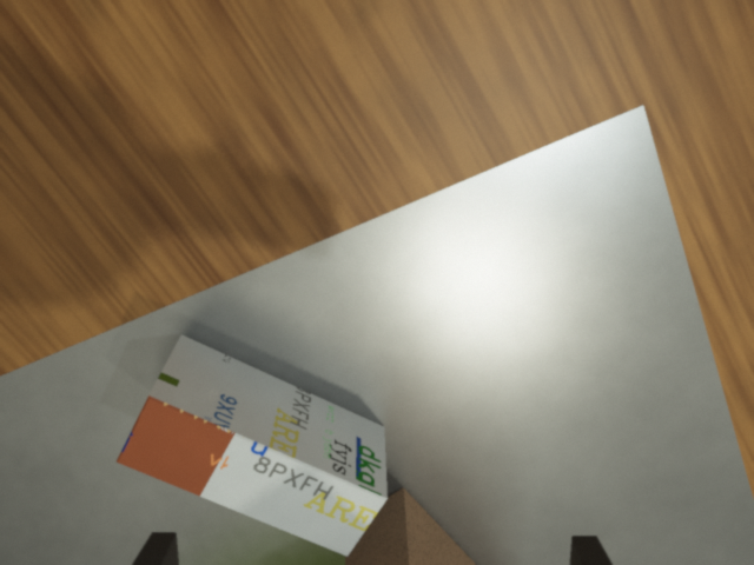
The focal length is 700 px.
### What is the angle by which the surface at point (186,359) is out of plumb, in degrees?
approximately 0°

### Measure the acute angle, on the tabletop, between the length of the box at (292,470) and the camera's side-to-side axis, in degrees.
approximately 29°

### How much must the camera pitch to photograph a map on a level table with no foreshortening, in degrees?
approximately 23°

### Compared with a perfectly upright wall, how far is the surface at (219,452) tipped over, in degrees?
approximately 90°

